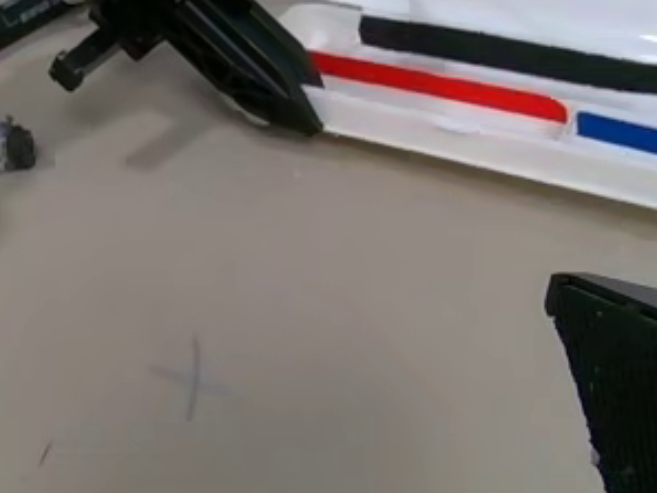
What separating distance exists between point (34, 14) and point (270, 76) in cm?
14.9

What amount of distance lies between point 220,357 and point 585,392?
0.169m

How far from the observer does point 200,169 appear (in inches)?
13.10

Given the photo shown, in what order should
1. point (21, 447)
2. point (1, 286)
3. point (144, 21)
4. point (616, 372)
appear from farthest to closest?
point (144, 21)
point (1, 286)
point (21, 447)
point (616, 372)

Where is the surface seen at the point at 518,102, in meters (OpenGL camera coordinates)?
(0.073, 0.057, -0.357)

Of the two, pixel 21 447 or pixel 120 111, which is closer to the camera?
pixel 21 447

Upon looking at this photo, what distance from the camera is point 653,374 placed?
0.088 meters

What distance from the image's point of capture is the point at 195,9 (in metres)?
0.324

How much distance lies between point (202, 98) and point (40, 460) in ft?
0.636

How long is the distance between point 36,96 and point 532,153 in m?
0.206

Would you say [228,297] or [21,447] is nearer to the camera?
[21,447]

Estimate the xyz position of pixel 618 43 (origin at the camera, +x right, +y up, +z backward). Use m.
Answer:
(0.111, 0.080, -0.359)

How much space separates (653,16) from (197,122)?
0.180 metres

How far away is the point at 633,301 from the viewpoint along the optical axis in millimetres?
93

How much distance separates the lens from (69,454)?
0.745ft

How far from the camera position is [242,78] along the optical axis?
0.337 m

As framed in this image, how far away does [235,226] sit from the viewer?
1.005 feet

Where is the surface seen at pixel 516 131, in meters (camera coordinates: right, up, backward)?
(0.070, 0.044, -0.343)

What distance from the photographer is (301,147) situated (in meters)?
0.350

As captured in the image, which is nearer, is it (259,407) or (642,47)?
(259,407)

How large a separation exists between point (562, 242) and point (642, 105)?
82 mm

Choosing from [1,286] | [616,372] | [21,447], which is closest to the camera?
[616,372]

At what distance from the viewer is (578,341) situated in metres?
0.103
